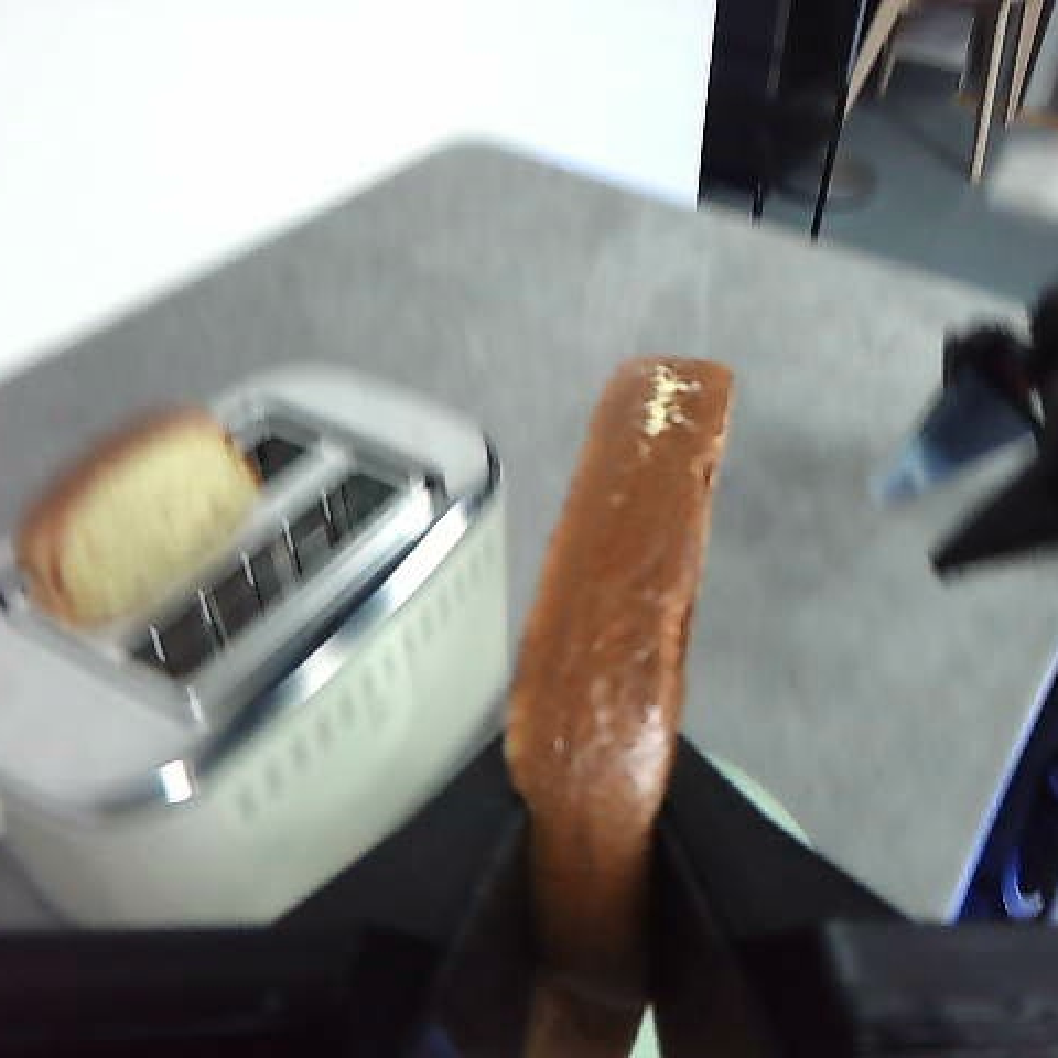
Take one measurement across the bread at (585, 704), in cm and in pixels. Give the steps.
Actual size ≈ 1.7 cm
Edge pixels: (511, 694), (679, 717)
Size in pixels = √((679 - 511)² + (717 - 694)²) = 170 px
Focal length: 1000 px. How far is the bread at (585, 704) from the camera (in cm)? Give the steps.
Distance from the camera = focal length × actual size / size in pixels = 1000 × 1.7 / 170 = 10.0 cm
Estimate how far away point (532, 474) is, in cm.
74.0
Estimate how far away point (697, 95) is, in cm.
170.8
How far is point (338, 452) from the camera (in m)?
0.474
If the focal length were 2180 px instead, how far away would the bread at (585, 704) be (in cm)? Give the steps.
Distance from the camera = focal length × actual size / size in pixels = 2180 × 1.7 / 170 = 21.8 cm
